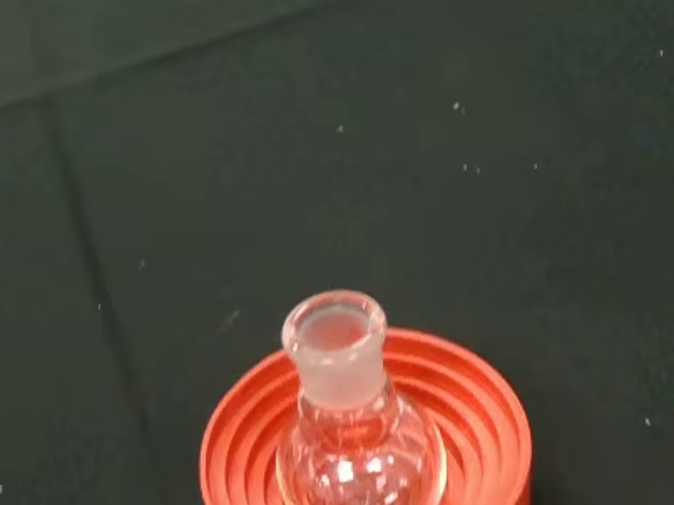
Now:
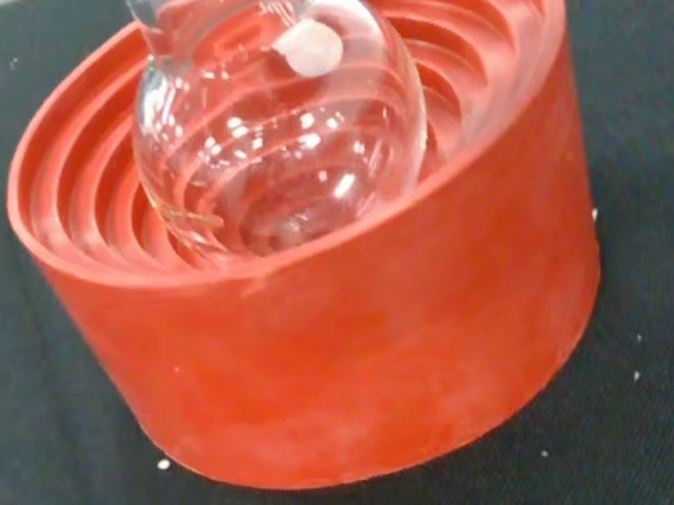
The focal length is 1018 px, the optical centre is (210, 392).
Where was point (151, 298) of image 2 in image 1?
out of view
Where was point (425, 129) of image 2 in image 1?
[445, 486]
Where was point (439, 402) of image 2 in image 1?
out of view
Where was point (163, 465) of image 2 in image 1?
out of view
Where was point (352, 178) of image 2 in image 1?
out of view
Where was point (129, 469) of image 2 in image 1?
out of view
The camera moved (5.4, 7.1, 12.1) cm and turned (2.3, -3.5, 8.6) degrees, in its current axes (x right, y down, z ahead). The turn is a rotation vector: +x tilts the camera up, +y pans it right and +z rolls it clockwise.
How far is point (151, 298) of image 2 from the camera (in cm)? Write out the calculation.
Same point in image 1: out of view, so can't triangulate
Estimated depth ≈ 14.6 cm
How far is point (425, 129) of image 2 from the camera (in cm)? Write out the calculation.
Same point in image 1: (445, 486)
Lens distortion: small
With the camera's turn undone = (445, 486) rotated by (-2.3, 3.5, -8.6) degrees = (527, 487)
Parallax in y = 487 − 129 = 358 px
Pixels from centre = 487 − 392 = 95 px
Depth = (focal length × move down − pixels from centre × move ahead) / parallax = (1018 × 7.1 − 95 × 12.1) / 358 = (7227.8 − 1149.5) / 358 = 6078.3 / 358 = 17.0 cm
